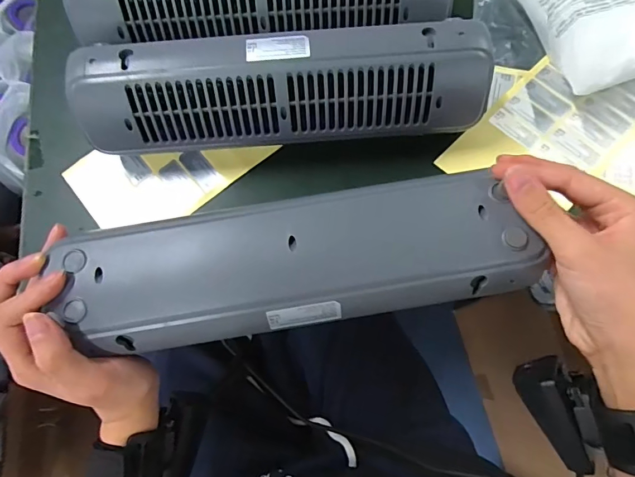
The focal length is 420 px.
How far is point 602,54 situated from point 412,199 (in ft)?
0.742

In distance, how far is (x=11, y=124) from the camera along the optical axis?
1.683ft

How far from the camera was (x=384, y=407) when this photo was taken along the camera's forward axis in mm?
446

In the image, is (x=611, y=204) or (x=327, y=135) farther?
(x=327, y=135)

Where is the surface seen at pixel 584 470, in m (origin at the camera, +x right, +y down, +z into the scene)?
(0.176, 0.153, 0.274)

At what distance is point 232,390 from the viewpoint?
17.87 inches

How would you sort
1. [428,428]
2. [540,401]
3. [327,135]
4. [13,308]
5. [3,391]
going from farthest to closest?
[3,391] → [428,428] → [327,135] → [540,401] → [13,308]

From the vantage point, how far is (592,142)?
0.353 metres

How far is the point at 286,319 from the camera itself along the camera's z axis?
10.10 inches

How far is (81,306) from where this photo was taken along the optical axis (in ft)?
0.817

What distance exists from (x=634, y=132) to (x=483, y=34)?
0.167 meters

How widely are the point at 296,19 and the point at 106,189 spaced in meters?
0.214

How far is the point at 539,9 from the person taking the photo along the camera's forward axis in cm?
37.1

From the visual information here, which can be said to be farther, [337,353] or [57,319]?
[337,353]

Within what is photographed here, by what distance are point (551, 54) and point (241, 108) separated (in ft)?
0.932

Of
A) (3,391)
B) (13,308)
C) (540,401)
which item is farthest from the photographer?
(3,391)

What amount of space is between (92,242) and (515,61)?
0.382m

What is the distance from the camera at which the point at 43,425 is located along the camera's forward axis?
57.9 cm

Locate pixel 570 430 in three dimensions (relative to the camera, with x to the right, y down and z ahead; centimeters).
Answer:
(16.4, 12.4, 26.9)

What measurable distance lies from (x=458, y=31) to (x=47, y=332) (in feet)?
1.078

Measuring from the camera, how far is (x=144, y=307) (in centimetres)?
25.3

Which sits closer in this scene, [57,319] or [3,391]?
[57,319]

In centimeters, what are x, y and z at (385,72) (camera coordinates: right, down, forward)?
(4.9, -11.9, 30.0)
